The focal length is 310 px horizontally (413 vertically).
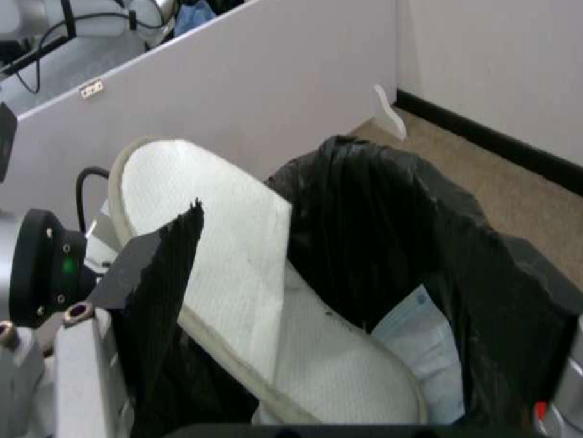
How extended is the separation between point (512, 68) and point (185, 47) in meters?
0.806

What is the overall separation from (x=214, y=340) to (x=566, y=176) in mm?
914

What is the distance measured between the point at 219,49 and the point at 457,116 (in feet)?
2.357

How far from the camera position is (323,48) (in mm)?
932

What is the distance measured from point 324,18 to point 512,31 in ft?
1.544

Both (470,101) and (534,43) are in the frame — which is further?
(470,101)

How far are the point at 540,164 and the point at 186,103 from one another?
0.912 m

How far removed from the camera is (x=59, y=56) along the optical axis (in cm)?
89.0

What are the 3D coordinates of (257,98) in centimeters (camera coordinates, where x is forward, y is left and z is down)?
(88.4, 9.5, -25.6)

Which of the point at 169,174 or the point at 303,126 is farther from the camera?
the point at 303,126

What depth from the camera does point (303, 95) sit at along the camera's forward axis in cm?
95.4

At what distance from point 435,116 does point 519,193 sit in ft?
1.081

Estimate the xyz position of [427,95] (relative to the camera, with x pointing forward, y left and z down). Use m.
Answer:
(1.034, -0.453, -0.309)

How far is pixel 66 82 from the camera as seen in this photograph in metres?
0.911

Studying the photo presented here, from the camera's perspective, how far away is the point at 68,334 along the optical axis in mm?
70

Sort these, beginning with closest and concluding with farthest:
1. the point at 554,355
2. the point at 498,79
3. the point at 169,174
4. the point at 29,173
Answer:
the point at 554,355 < the point at 169,174 < the point at 29,173 < the point at 498,79

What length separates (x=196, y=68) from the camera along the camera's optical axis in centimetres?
78.0

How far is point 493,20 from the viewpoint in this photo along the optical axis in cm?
77.1

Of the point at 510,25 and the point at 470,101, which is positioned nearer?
the point at 510,25

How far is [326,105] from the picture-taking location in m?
1.004

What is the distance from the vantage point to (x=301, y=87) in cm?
94.0

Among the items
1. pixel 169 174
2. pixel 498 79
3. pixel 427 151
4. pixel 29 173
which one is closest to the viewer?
pixel 169 174

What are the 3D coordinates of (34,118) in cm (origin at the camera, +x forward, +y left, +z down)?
(65.6, 53.9, -15.9)
